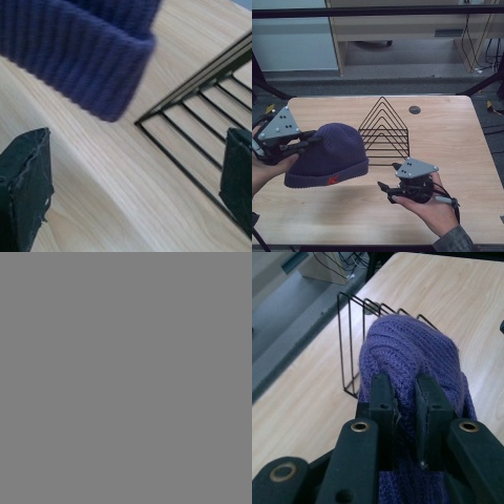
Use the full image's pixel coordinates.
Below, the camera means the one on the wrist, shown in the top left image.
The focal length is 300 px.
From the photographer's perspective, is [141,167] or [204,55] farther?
[204,55]

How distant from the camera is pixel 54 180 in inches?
10.36

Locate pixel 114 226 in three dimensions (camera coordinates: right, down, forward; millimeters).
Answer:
(-9, 81, 241)

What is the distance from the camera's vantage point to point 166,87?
366mm

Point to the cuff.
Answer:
(83, 40)

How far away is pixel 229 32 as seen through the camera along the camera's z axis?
47.3 cm

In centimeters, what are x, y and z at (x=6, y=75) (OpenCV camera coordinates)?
(-14.4, -6.1, 35.2)

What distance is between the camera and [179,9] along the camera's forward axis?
51.1cm

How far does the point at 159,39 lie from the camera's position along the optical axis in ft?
1.438

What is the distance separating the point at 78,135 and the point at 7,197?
0.775 ft

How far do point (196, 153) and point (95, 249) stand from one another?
0.449 feet

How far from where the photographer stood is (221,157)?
0.302 metres

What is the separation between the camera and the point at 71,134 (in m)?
0.302

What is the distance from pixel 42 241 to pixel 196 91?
24.0cm

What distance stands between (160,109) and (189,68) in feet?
0.322

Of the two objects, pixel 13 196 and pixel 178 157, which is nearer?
pixel 13 196

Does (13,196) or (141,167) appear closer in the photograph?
(13,196)

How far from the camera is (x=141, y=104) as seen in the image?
0.342 meters
